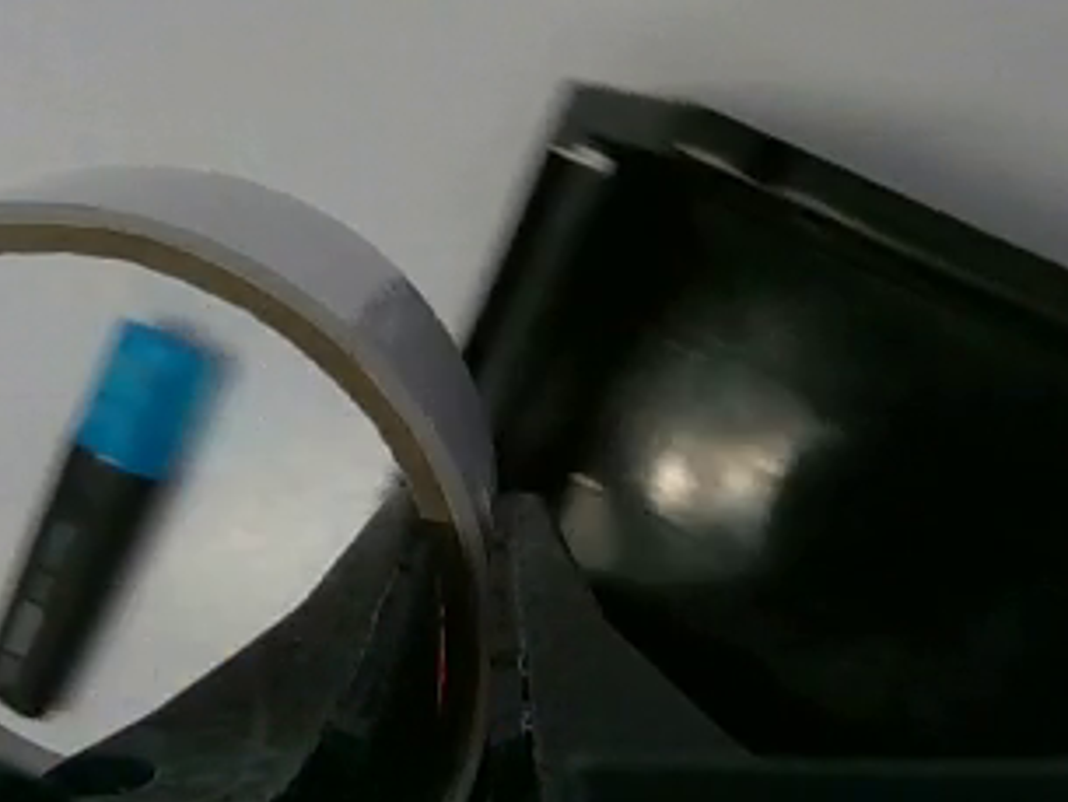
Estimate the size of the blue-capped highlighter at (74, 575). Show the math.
Real size ≈ 10.7 cm
Endpoints: (18, 710), (177, 329)
Apparent size = √((177 − 18)² + (710 − 329)²) = 413 px
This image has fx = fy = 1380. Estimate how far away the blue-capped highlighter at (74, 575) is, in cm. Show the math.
Depth = focal length × real size ÷ apparent size = 1380 × 10.7 ÷ 413 = 35.8 cm
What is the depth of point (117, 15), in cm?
36.3
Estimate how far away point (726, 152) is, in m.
0.231
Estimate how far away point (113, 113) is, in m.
0.362
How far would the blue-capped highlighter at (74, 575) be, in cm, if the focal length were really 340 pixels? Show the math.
Depth = focal length × real size ÷ apparent size = 340 × 10.7 ÷ 413 = 8.8 cm
